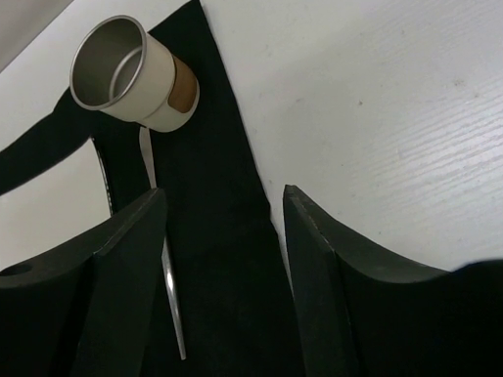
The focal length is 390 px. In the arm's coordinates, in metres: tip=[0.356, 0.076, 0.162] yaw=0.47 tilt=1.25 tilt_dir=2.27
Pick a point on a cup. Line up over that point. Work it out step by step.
Cup: at (128, 63)
Where the gripper would land: (344, 223)
Offset right in the image: about -0.162 m
Offset up in the image: about 0.145 m
Image right, in the arm's axes = (cos(yaw), sin(yaw)) = (cos(0.47), sin(0.47)) = (0.892, 0.453)
Image up, in the arm's axes = (-sin(yaw), cos(yaw)) = (-0.453, 0.892)
Move = offset right * image right + offset up * image up = -0.162 * (0.892, 0.453) + 0.145 * (-0.453, 0.892) = (-0.210, 0.056) m
Target = tip + move = (0.356, 0.076) + (-0.210, 0.056) = (0.146, 0.132) m
Length of the move = sqrt((-0.210)^2 + 0.056^2) = 0.217 m
Lined up to begin with (within 0.02 m)? 0.217 >= 0.02, so no
